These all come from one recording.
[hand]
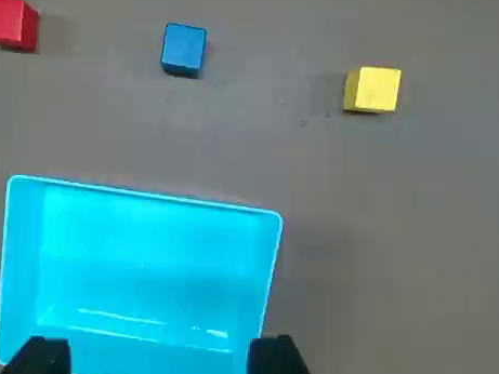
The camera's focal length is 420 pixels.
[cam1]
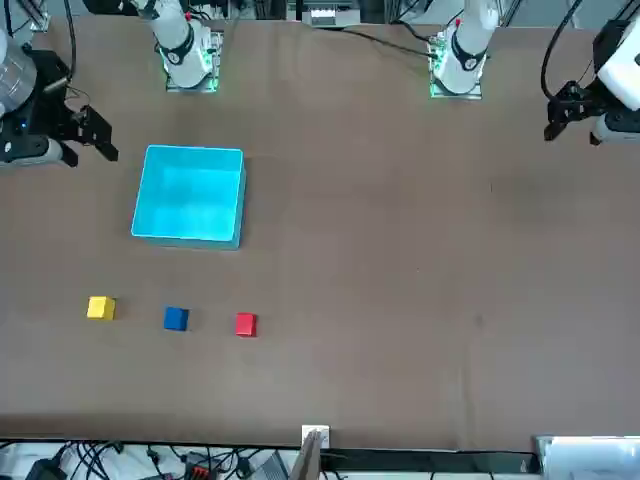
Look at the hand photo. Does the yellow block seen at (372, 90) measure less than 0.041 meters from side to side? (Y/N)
N.
